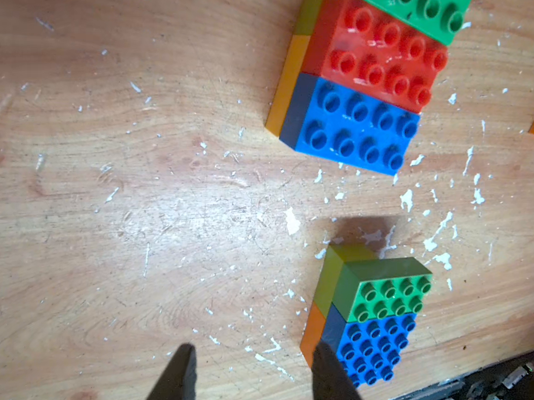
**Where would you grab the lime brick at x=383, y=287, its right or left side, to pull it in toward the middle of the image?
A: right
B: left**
B

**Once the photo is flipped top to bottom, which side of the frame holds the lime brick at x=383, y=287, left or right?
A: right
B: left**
A

